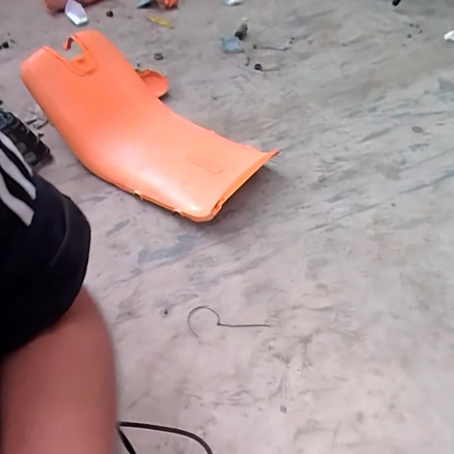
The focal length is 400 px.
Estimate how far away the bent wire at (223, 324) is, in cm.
75.4
